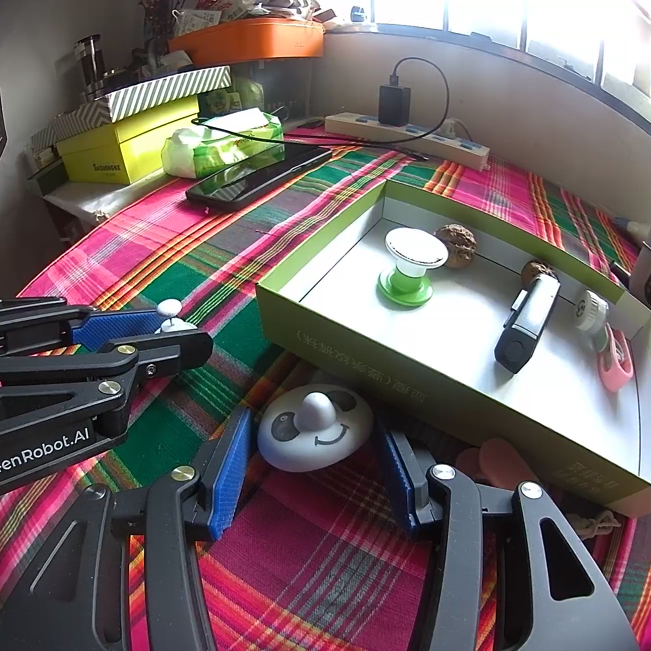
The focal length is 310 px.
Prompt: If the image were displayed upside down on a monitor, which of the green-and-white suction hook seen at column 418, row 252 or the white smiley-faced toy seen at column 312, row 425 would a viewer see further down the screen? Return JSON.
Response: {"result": "the green-and-white suction hook"}

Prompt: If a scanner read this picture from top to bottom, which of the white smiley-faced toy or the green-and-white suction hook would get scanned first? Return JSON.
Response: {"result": "the green-and-white suction hook"}

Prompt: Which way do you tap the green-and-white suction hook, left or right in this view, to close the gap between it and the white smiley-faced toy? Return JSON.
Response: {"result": "left"}

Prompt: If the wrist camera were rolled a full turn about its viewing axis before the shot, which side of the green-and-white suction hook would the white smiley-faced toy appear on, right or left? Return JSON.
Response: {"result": "left"}

